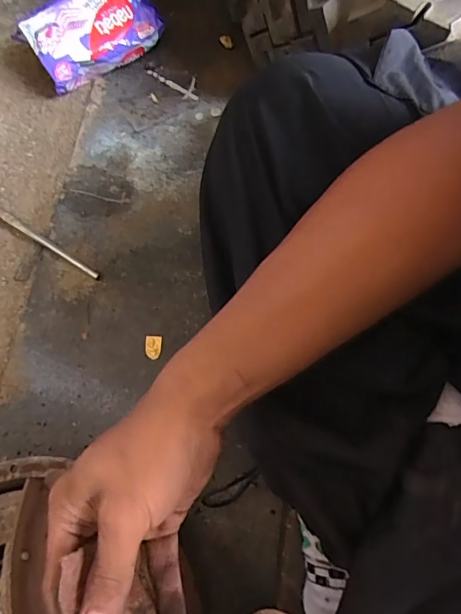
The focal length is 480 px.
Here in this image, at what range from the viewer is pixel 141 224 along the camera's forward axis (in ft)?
1.723

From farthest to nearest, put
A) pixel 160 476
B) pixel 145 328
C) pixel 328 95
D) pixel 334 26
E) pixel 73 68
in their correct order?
pixel 73 68
pixel 145 328
pixel 334 26
pixel 328 95
pixel 160 476

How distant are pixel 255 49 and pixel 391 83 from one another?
27.0 centimetres

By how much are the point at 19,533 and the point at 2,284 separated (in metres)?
0.259

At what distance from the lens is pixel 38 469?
0.391 m

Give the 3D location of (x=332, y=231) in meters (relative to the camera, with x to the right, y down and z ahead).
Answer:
(0.057, -0.042, 0.266)

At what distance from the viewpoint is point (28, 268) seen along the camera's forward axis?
1.670ft

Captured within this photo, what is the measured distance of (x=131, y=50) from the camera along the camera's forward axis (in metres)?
0.558

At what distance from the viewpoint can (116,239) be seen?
51.9 cm

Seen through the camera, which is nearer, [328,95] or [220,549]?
[328,95]

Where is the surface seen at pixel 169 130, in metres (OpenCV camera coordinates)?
(-0.073, -0.211, 0.563)

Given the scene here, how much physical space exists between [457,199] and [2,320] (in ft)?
1.422

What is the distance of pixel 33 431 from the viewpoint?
45.3 cm

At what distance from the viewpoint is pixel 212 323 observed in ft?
0.939

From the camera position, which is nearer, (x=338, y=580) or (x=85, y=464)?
(x=85, y=464)

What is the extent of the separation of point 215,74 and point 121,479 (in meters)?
0.502

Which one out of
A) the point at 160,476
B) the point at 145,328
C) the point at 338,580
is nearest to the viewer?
the point at 160,476

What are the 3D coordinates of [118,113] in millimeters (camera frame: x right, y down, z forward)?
(-135, -234, 566)

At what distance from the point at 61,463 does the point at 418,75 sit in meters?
0.402

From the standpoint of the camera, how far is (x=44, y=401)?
465mm

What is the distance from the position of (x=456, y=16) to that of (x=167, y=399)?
36.4cm

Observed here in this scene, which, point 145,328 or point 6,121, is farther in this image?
point 6,121

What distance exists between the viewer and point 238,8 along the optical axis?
533mm
